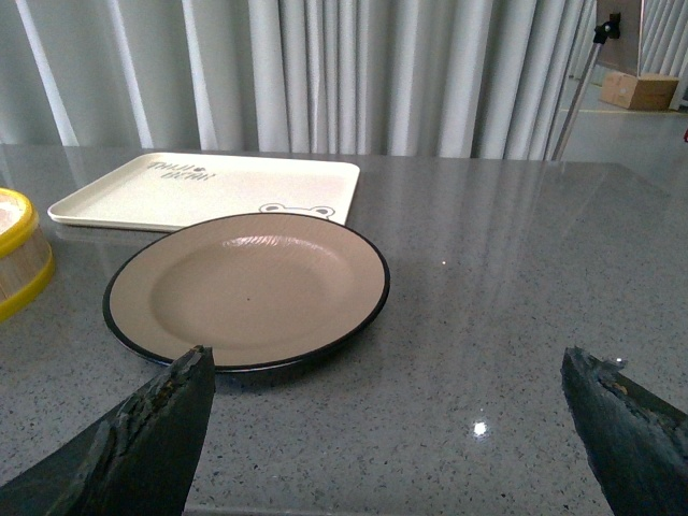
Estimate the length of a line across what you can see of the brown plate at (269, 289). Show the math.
Real size ≈ 21.5 cm
Edges: (105, 292), (387, 292)
Apparent size = 387 - 105 = 282 px
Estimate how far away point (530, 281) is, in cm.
43.6
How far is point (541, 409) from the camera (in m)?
0.295
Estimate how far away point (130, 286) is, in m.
0.341
